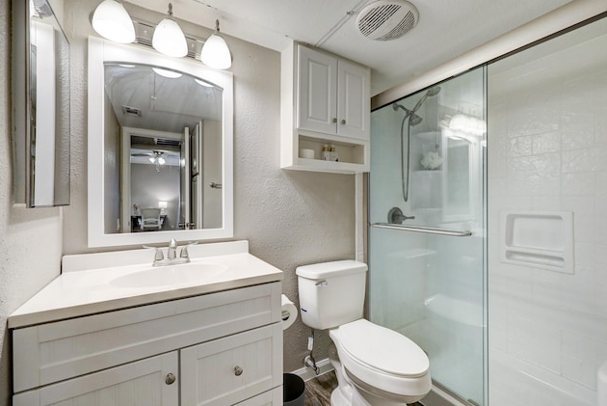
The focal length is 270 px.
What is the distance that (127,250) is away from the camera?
4.08 ft

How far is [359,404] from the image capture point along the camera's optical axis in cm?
130

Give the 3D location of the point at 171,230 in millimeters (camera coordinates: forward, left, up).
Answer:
(1358, 669, -143)

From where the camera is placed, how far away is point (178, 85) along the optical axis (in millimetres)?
1385

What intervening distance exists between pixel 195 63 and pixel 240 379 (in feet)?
4.94

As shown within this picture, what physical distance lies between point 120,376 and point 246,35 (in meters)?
1.63

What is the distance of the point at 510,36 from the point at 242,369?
1885 millimetres

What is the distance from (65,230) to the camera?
1.14 metres

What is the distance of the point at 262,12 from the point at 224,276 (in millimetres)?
1243

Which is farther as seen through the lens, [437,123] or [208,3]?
[437,123]

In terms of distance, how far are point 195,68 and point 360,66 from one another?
1.04 metres

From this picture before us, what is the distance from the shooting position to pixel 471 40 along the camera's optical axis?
1515 millimetres

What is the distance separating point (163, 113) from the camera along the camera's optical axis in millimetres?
1360

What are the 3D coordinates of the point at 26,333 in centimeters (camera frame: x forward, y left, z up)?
(71, 74, -35)

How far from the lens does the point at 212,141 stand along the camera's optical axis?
1.46 metres

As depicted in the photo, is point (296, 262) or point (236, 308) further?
point (296, 262)

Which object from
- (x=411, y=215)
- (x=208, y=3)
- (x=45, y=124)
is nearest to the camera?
(x=45, y=124)

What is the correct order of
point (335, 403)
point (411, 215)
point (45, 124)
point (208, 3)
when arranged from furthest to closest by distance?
point (411, 215)
point (335, 403)
point (208, 3)
point (45, 124)

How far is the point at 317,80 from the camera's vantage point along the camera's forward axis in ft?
5.26

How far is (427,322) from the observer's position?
1704 millimetres

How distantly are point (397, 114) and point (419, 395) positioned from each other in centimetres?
160

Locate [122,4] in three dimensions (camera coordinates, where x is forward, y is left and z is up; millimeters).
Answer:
(1240, 839, 922)

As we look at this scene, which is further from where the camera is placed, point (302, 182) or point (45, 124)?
point (302, 182)
